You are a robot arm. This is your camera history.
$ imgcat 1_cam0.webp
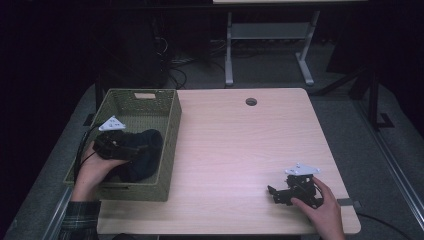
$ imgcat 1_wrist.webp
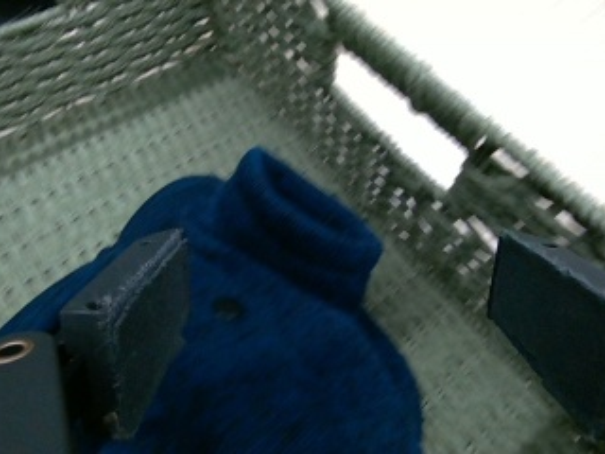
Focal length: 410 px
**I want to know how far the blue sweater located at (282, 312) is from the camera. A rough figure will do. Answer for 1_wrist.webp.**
0.15 meters

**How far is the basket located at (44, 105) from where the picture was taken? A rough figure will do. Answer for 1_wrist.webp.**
0.27 meters

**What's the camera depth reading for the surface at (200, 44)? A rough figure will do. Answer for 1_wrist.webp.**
0.30 meters

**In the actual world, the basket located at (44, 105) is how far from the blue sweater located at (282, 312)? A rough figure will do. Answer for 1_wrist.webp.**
0.23 meters

